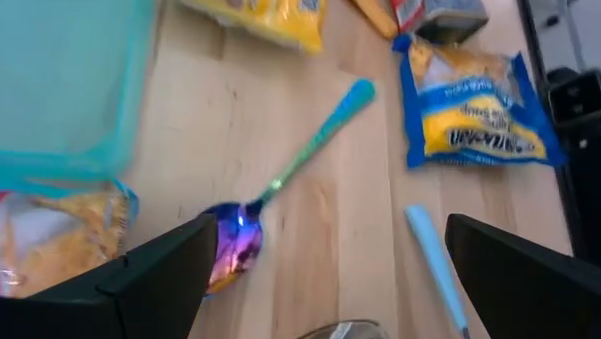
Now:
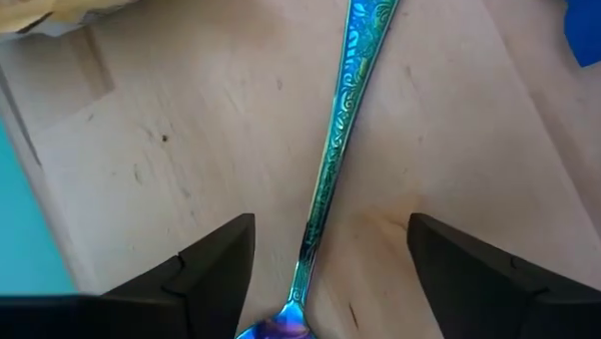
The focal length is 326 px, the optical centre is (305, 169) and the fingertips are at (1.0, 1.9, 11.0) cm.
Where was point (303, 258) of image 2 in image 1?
[278, 179]
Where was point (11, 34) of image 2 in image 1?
[203, 6]
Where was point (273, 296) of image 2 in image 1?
[251, 191]
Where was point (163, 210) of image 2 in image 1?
[215, 124]
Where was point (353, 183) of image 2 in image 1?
[314, 164]
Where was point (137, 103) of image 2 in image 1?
[229, 74]
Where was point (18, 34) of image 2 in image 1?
[206, 9]
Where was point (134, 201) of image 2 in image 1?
[201, 111]
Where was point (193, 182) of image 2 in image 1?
[238, 122]
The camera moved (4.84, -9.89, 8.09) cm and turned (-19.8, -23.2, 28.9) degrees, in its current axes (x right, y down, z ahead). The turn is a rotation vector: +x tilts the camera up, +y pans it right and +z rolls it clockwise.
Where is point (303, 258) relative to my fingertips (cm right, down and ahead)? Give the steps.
Match in image 1: (278, 179)
Lens distortion: small
Corrected for the turn = (278, 179) rotated by (19.8, 23.2, -28.9) degrees = (390, 42)
Parallax in y = 42 - 258 = -216 px
Pixels from centre = 42 - 169 = -127 px
Depth = (focal length · move down - pixels from centre · move ahead) / parallax = (326 · (-9.89) - (-127) · 8.09) / (-216) = (-3224.14 - (-1027.43)) / (-216) = -2196.71 / (-216) = 10.2 cm
Right of the camera = (x - centre x) · depth / focal length = (303 - 305) · 10.2 / 326 = -0.1 cm
Down from the camera = (y - centre y) · depth / focal length = (258 - 169) · 10.2 / 326 = 2.8 cm
Offset = (right, down, depth) - fingertips = (-0.1, 2.8, 10.2) - (1.0, 1.9, 11.0) = (-1.1, 0.9, -0.8) cm
Between the fingers? yes
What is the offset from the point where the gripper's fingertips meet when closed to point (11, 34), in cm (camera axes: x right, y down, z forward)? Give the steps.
Match in image 1: (203, 6)
Lens distortion: small
Corrected for the turn = (203, 6) rotated by (19.8, 23.2, -28.9) degrees = (222, -86)
Parallax in x = 222 - 11 = 211 px
Pixels from centre = 222 - 305 = -83 px
Depth = (focal length · move right - pixels from centre · move ahead) / parallax = (326 · 4.84 - (-83) · 8.09) / 211 = (1577.84 - (-671.47)) / 211 = 2249.31 / 211 = 10.7 cm
Right of the camera ≈ -9.8 cm
Down from the camera ≈ -4.5 cm
Offset = (right, down, depth) - fingertips = (-9.8, -4.5, 10.7) - (1.0, 1.9, 11.0) = (-10.8, -6.4, -0.3) cm
Between the fingers? no
